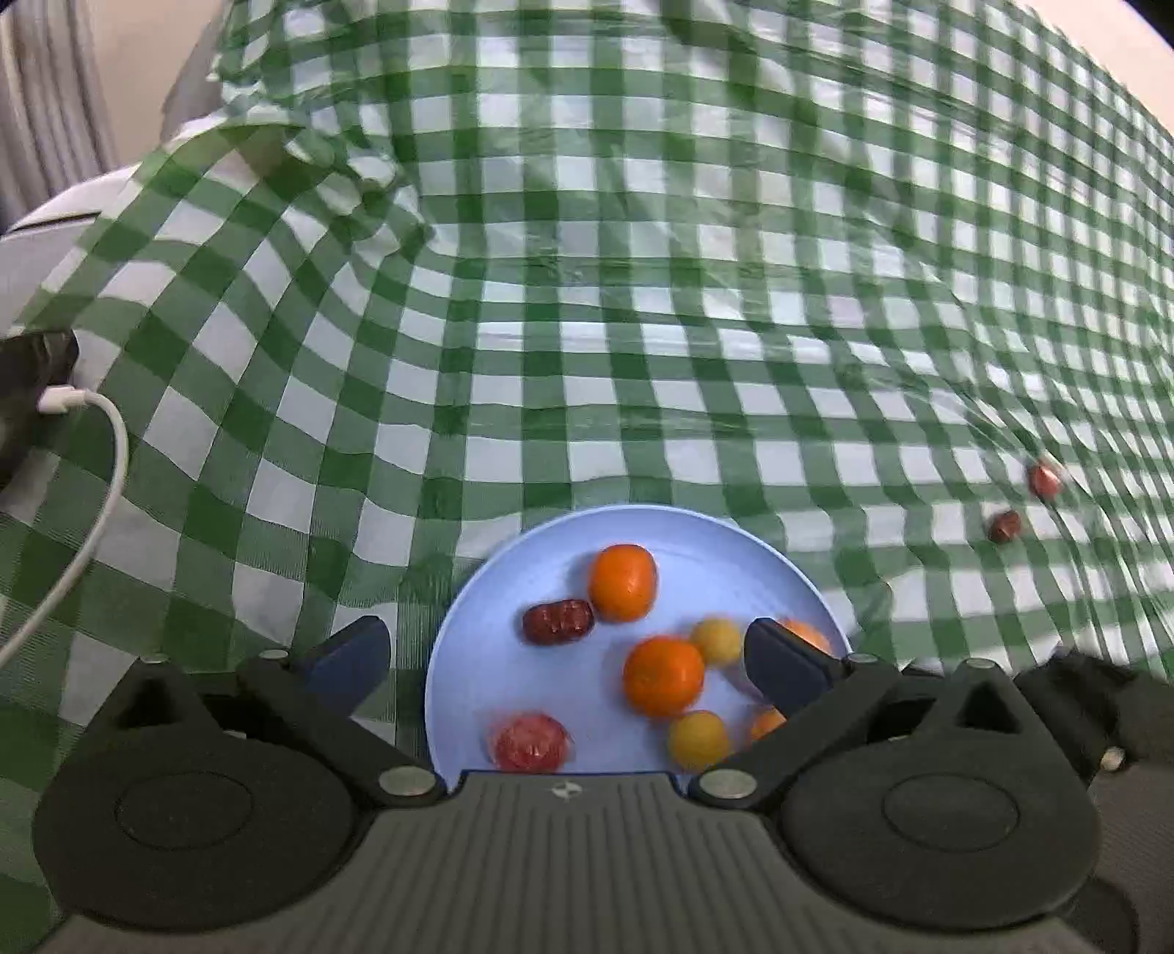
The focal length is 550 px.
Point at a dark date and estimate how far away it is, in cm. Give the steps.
Pixel: (548, 624)
Endpoints: (522, 629), (594, 616)
Size in pixels = √((594 − 522)² + (629 − 616)²) = 73 px
Real size ≈ 3.3 cm
Depth = focal length × real size / size in pixels = 550 × 3.3 / 73 = 24.9 cm
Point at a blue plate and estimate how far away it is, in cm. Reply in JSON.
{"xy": [486, 674], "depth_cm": 23.2}
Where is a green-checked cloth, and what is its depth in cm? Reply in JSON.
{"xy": [800, 269], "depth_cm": 43.2}
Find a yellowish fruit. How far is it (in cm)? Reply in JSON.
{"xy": [698, 740], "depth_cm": 20.7}
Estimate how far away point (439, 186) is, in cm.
39.4
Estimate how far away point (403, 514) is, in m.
0.28
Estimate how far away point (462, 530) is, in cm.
28.5
